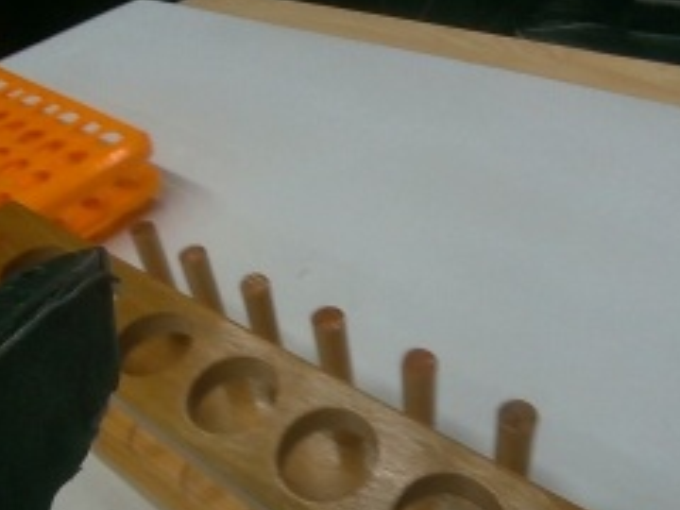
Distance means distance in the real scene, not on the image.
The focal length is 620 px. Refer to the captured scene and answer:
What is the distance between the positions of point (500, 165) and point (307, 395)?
0.807 feet

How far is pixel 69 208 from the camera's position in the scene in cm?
31.6

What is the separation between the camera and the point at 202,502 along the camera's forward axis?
206mm

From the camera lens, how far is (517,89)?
1.374 ft

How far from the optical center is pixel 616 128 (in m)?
0.369

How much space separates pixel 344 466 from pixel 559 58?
43.8 centimetres

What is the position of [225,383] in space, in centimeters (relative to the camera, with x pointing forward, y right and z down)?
(16.3, -3.0, 3.4)

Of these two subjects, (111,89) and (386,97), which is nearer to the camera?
(386,97)

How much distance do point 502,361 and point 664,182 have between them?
15.4 cm

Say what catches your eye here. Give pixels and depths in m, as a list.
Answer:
- wooden rack [318, 443]: 0.145 m

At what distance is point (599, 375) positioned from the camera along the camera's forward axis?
9.53 inches

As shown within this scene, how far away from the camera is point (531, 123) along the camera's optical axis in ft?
1.267

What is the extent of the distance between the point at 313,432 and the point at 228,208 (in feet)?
0.742

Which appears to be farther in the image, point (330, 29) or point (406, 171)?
point (330, 29)

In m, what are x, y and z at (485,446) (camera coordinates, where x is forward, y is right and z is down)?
(0.226, 0.054, 0.070)

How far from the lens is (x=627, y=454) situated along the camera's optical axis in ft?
0.711

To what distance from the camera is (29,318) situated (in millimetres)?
67

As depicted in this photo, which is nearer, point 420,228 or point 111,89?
point 420,228
